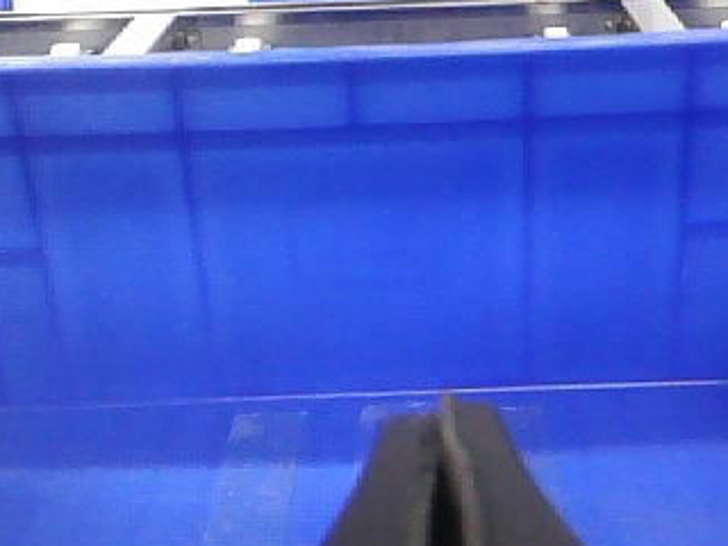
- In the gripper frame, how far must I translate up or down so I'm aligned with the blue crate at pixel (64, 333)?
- 15.9 cm down
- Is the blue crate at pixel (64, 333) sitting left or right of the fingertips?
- left
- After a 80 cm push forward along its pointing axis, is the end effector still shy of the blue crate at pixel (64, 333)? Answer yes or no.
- no
